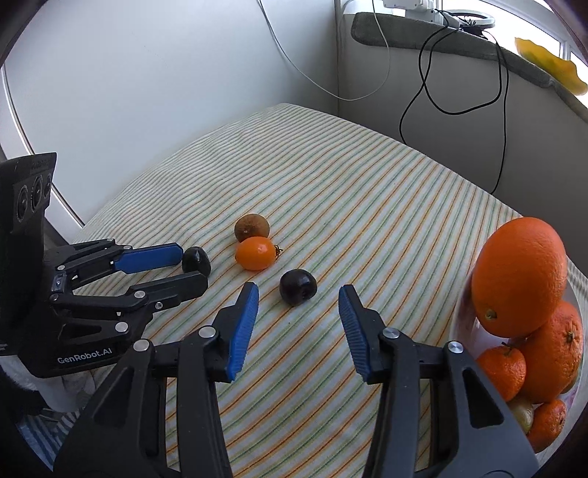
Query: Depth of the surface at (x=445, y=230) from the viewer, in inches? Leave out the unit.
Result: 6.5
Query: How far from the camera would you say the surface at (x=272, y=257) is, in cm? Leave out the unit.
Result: 15.5
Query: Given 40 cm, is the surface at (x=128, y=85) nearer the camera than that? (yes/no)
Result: yes
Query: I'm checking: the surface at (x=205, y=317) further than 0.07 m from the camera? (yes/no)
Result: yes
